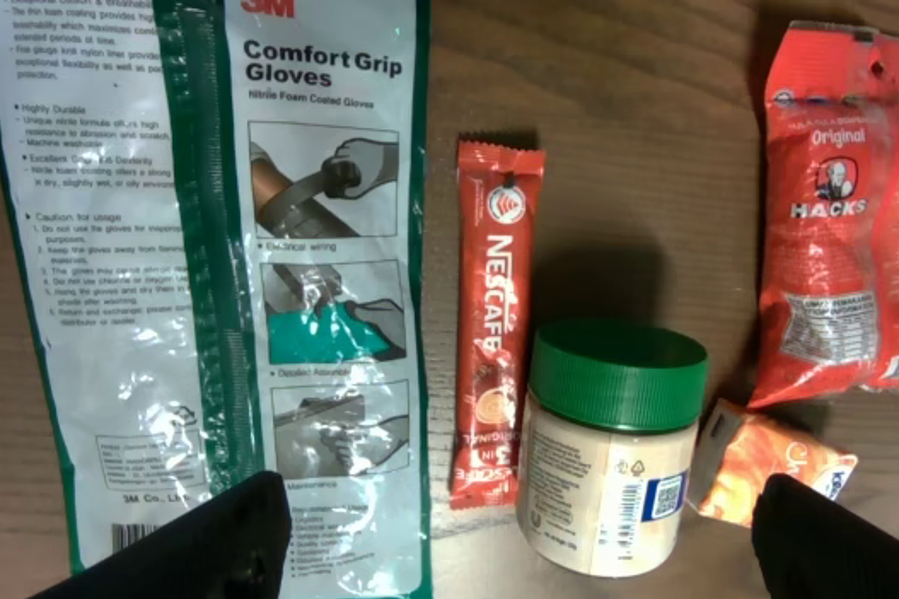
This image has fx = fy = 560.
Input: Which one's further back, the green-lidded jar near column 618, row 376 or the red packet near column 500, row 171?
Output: The red packet.
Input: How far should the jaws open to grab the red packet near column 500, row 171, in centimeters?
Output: 2.7cm.
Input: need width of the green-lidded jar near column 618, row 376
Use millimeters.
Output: 60mm.
